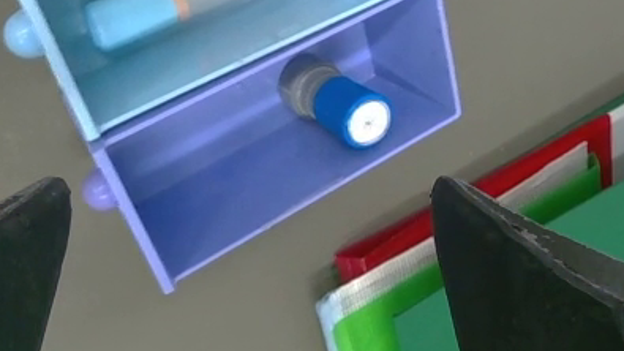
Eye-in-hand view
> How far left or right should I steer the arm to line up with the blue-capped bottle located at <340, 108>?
Around 3.9 cm right.
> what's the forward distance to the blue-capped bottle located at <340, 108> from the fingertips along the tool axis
Around 10.7 cm forward.
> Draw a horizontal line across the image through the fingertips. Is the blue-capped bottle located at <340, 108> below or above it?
The blue-capped bottle located at <340, 108> appears above the fingertips in the image.
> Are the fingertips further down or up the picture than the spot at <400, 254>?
The fingertips are further up in the picture.
